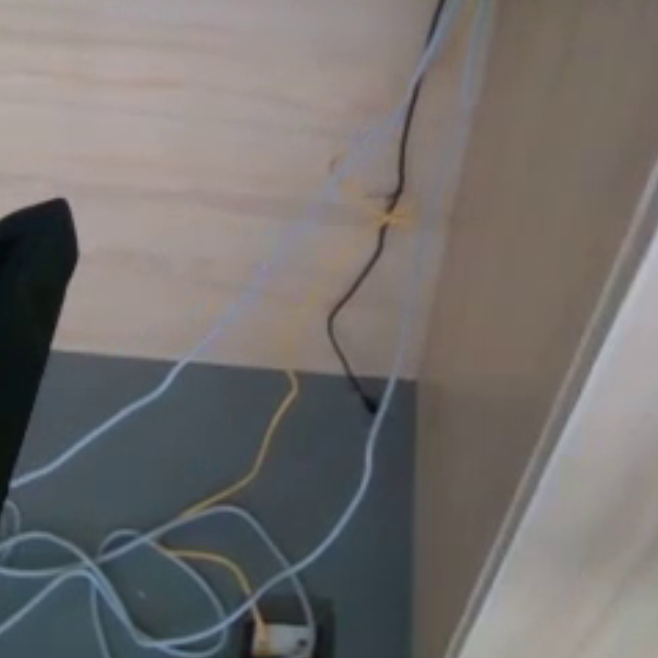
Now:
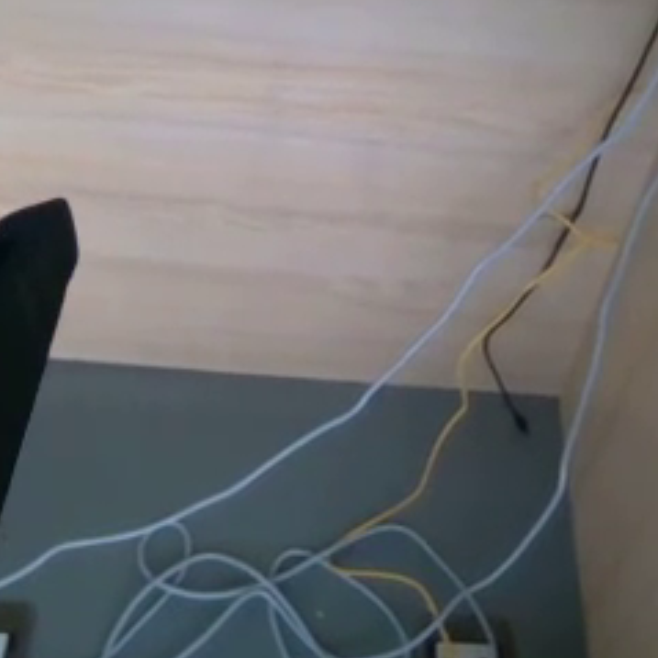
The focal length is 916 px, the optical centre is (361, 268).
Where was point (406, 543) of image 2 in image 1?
[237, 524]
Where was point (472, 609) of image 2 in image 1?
[294, 590]
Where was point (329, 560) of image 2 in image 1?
[157, 540]
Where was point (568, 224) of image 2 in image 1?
[389, 203]
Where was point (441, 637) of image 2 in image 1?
[254, 617]
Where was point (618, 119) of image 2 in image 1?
[418, 95]
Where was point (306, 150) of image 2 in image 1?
[117, 125]
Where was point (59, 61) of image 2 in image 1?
out of view
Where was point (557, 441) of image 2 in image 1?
[405, 426]
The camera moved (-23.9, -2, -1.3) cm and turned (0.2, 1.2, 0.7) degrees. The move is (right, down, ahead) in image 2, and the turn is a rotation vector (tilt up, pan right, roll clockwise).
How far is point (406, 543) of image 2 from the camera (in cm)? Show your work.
Same point in image 1: (237, 524)
Lens distortion: small
Corrected for the turn = (237, 524) rotated by (-0.2, -1.2, -0.7) degrees = (220, 530)
Disparity in x = 220 - 406 = -186 px
Pixels from centre = 220 - 361 = -141 px
Depth = (focal length * move right - pixels from centre * move ahead) / disparity = (916 * (-23.9) - (-141) * (-1.3)) / (-186) = (-21892.4 - 183.3) / (-186) = -22075.7 / (-186) = 118.7 cm
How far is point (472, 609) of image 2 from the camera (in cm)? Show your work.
Same point in image 1: (294, 590)
Lens distortion: small
Corrected for the turn = (294, 590) rotated by (-0.2, -1.2, -0.7) degrees = (279, 595)
Disparity in x = 279 - 472 = -193 px
Pixels from centre = 279 - 361 = -82 px
Depth = (focal length * move right - pixels from centre * move ahead) / disparity = (916 * (-23.9) - (-82) * (-1.3)) / (-193) = (-21892.4 - 106.6) / (-193) = -21999 / (-193) = 114.0 cm
